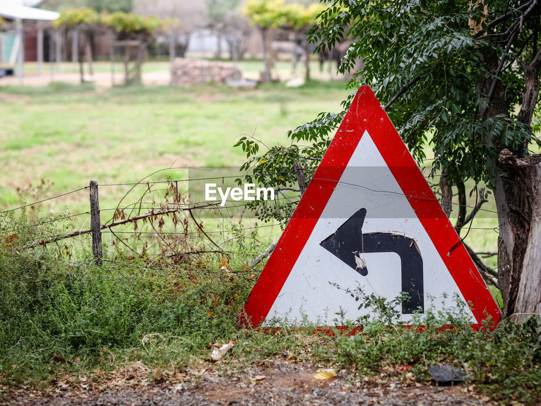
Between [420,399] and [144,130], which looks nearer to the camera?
[420,399]

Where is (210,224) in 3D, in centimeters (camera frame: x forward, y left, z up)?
(676, 68, -24)

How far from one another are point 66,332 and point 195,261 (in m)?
1.34

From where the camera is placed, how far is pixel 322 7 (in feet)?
77.1

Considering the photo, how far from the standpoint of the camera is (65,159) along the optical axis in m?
14.6

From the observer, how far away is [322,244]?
3835 mm

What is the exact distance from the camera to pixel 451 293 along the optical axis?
3754 millimetres

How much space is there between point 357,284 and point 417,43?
1651 mm

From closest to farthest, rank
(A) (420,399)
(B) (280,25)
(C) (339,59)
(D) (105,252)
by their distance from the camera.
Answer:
(A) (420,399), (D) (105,252), (B) (280,25), (C) (339,59)

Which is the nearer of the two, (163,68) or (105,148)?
(105,148)

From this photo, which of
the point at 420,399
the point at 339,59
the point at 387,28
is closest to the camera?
the point at 420,399

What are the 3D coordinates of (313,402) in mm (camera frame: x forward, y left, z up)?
(3201, -234, -1070)

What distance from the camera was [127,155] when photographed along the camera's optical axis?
48.2 feet

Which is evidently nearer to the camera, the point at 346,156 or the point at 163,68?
the point at 346,156

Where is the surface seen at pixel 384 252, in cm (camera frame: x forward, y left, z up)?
(380, -74, -32)

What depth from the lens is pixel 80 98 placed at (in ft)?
72.5

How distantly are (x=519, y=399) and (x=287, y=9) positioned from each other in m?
23.3

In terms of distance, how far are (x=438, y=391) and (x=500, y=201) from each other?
5.14 ft

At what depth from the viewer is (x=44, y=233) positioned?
5.10 meters

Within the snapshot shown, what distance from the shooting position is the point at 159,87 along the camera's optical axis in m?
24.7

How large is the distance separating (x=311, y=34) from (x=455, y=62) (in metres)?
1.36

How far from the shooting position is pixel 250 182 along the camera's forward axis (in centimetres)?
488

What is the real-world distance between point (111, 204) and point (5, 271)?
643 centimetres
